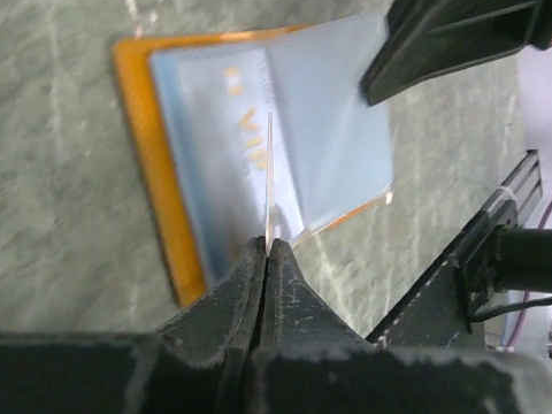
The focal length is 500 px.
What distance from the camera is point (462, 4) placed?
0.632 ft

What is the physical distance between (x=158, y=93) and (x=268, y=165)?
6.0 centimetres

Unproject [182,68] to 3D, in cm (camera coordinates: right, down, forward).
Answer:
(-3.4, -5.1, 18.1)

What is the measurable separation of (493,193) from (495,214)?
0.03m

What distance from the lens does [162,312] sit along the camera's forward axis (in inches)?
7.39

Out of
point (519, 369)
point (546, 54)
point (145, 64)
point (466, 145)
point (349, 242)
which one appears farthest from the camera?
point (546, 54)

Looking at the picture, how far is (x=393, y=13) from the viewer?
0.641ft

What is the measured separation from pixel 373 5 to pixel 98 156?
0.755 ft

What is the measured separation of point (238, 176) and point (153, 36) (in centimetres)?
6.2

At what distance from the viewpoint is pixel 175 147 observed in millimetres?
178

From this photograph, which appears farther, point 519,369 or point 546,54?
point 546,54

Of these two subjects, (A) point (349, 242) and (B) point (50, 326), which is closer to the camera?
(B) point (50, 326)

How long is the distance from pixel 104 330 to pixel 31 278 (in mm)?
31

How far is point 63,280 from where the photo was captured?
0.16m

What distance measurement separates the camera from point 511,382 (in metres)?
0.03

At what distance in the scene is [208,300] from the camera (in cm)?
9.6

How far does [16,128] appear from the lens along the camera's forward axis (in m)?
0.15

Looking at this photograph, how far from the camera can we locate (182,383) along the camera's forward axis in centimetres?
4.2

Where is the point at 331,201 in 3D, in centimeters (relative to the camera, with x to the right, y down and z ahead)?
(2.8, -0.3, 25.2)

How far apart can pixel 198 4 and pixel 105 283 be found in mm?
116

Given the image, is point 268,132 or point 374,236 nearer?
point 268,132

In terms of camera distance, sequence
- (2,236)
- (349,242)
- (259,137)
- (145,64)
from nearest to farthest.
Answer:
1. (2,236)
2. (145,64)
3. (259,137)
4. (349,242)

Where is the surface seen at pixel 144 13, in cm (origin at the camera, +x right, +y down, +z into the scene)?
(-4.8, -7.1, 18.1)
